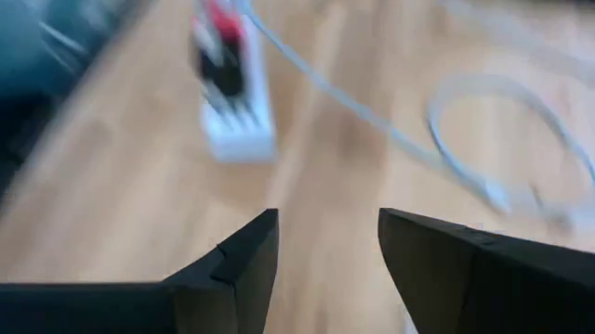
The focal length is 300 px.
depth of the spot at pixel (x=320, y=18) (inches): 13
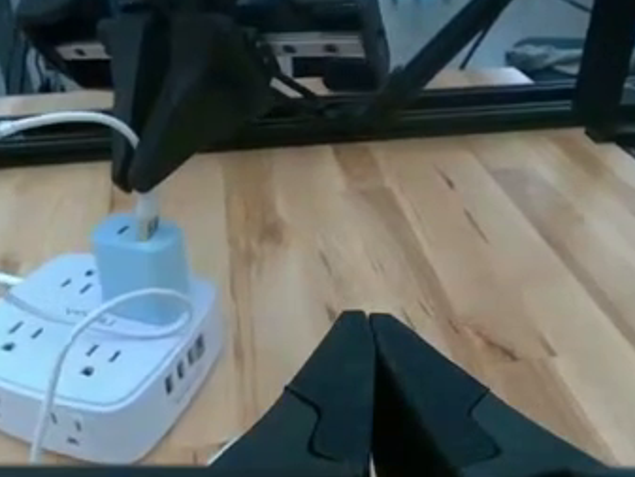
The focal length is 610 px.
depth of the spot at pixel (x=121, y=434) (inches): 11
